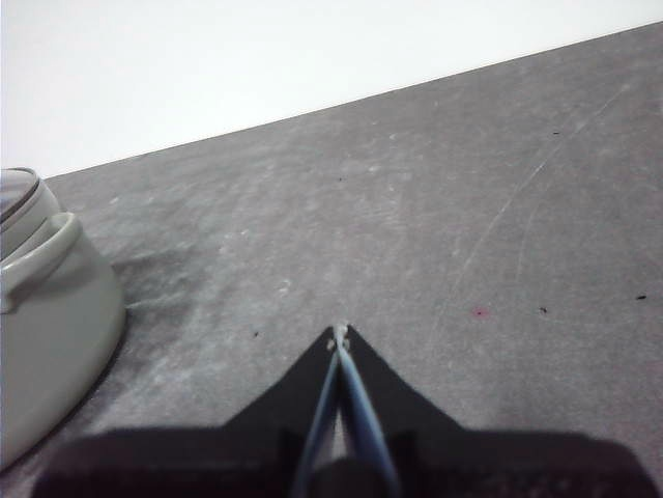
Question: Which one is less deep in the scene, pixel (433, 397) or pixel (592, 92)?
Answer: pixel (433, 397)

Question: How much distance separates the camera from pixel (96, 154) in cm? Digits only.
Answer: 88.6

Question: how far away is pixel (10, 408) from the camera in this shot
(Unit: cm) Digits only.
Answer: 27.3

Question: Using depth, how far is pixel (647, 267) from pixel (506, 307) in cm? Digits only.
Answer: 8.6

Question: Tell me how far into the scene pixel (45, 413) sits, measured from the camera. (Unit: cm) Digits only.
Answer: 29.0

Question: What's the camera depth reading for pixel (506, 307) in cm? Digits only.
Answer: 29.0

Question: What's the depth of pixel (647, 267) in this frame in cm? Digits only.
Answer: 28.2

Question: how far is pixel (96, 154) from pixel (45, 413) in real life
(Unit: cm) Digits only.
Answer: 71.4

